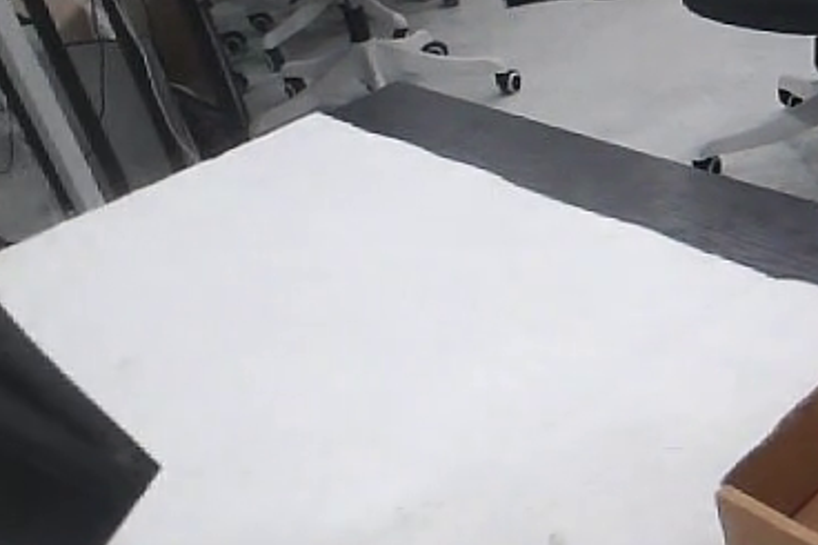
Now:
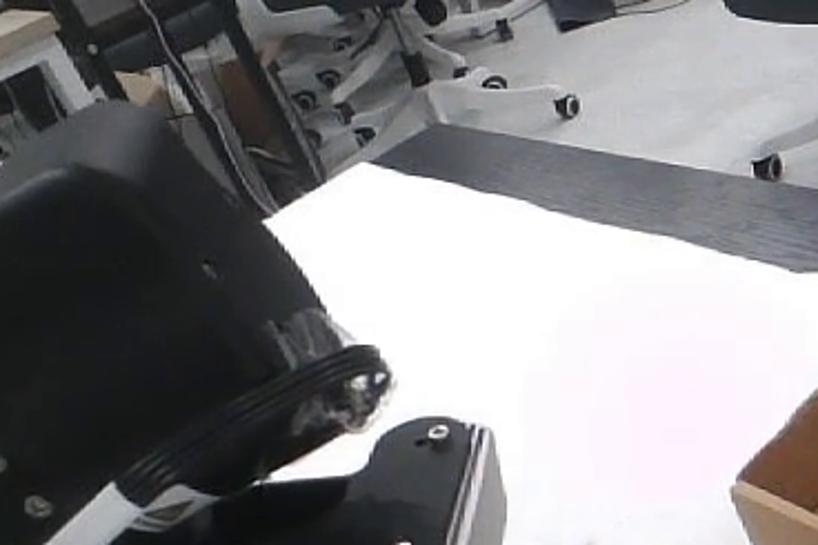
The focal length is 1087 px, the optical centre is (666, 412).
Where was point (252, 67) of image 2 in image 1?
[186, 0]
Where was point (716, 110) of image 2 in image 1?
[660, 104]
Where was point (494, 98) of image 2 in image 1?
[434, 64]
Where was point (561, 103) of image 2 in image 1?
[502, 77]
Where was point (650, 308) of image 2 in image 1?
[621, 297]
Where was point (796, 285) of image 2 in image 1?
[772, 291]
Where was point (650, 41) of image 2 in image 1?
[598, 27]
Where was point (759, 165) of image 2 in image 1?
[699, 165]
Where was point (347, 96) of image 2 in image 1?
[279, 43]
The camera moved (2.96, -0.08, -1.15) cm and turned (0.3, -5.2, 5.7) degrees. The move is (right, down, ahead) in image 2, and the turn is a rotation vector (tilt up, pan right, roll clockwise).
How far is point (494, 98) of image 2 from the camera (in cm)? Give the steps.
In image 1: (434, 64)
Lens distortion: small
Without the rotation = (434, 64) rotated by (-0.3, 5.2, -5.7) degrees = (503, 95)
Disparity in x = 503 - 494 = 9 px, too small to triangulate
Depth by eye: about 284.5 cm
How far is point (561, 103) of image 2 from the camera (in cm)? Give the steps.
In image 1: (502, 77)
Lens distortion: small
Without the rotation = (502, 77) rotated by (-0.3, 5.2, -5.7) degrees = (570, 100)
Disparity in x = 570 - 561 = 9 px, too small to triangulate
Depth by eye: about 273.3 cm
